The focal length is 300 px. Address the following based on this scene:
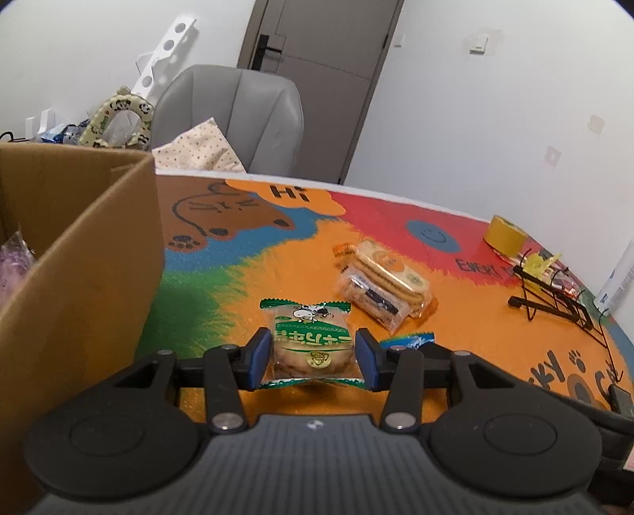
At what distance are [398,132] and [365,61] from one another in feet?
1.935

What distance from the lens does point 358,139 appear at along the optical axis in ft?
5.990

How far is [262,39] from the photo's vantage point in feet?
4.254

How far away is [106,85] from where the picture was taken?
3.728 ft

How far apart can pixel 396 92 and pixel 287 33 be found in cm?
71.8

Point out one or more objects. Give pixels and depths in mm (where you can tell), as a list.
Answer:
- wire rack (555, 293)
- cardboard box (79, 254): 76 mm

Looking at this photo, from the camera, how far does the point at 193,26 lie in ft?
3.647

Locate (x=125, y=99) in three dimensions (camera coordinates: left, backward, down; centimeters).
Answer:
(86.5, -99.3, -75.8)

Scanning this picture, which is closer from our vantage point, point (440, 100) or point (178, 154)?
point (178, 154)

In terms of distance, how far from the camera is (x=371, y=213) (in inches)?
16.19

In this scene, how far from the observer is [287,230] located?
309 mm

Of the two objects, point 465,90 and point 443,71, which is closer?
point 465,90

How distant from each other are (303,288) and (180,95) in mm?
803

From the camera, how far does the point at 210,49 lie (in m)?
1.252

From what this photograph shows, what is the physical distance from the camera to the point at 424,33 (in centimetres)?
114.7

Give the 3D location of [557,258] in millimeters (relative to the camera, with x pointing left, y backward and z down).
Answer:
(-409, -375, -12)

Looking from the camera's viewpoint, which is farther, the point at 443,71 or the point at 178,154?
the point at 443,71

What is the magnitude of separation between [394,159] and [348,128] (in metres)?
0.505
